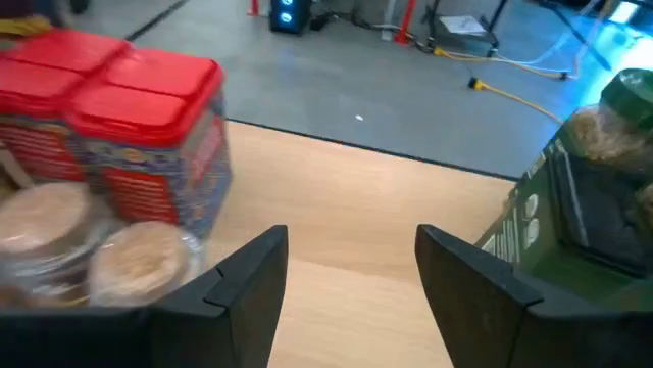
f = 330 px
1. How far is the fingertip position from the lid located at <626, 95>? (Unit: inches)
5.7 in
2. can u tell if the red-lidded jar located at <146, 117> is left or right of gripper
left
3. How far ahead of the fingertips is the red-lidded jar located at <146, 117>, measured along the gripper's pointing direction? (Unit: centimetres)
3.7 cm
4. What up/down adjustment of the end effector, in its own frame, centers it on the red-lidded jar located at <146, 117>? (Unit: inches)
up by 1.3 in
